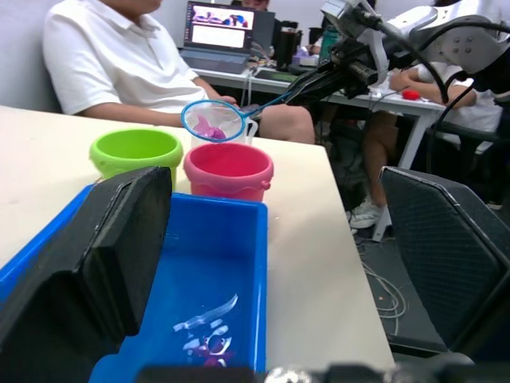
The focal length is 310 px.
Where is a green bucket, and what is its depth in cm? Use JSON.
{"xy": [140, 145], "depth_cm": 44.9}
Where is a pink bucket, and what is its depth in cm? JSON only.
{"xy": [227, 169], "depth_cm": 43.7}
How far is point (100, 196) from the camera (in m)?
0.069
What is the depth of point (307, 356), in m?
0.270
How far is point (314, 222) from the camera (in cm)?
45.3
